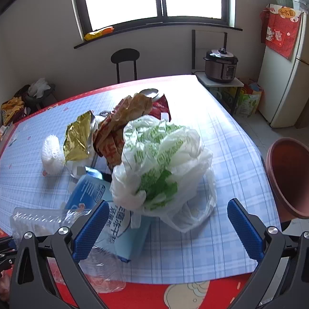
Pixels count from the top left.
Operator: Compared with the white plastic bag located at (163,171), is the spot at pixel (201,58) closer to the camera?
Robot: no
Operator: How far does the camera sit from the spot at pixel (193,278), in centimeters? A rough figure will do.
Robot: around 16 centimeters
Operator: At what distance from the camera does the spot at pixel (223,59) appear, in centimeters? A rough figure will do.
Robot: around 84 centimeters
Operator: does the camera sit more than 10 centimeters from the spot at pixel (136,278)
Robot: yes
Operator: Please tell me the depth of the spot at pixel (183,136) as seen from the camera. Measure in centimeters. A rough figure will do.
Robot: around 20 centimeters
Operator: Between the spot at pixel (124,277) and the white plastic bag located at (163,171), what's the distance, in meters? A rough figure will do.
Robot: around 0.20 meters
